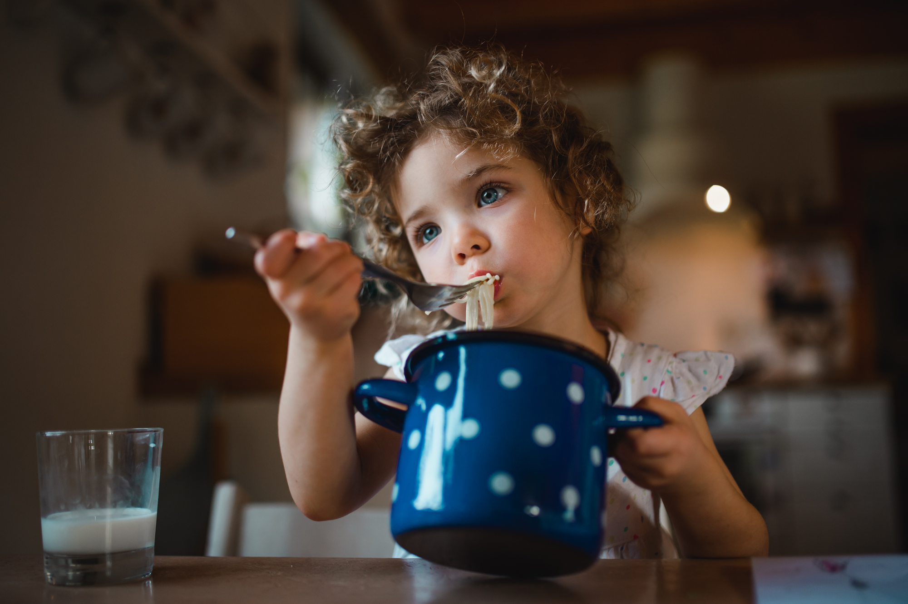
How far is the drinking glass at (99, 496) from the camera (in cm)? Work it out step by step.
Edges: (99, 429), (99, 584)
Real size ≈ 9.6 cm
Apparent size = 584 − 429 = 155 px
Focal length ≈ 690 px
Distance from the camera = focal length × real size / apparent size = 690 × 9.6 / 155 = 42.7 cm
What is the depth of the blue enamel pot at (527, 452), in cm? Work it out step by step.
Edges: (361, 414), (657, 415)
Real size ≈ 16.0 cm
Apparent size = √((657 − 361)² + (415 − 414)²) = 296 px
Distance from the camera = focal length × real size / apparent size = 690 × 16.0 / 296 = 37.3 cm
